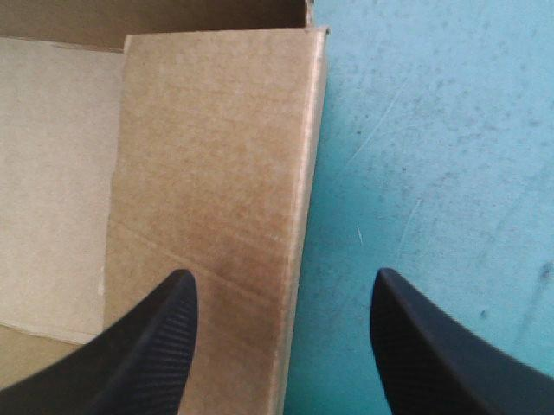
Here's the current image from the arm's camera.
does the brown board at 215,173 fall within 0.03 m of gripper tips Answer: No.
